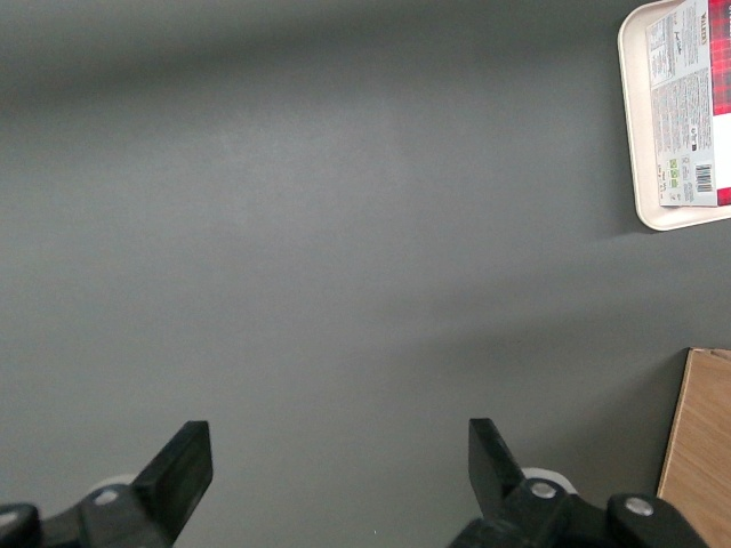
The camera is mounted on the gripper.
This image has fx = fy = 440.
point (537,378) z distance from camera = 57.6 centimeters.
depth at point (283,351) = 58.5 centimeters.
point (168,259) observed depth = 56.7 centimeters.
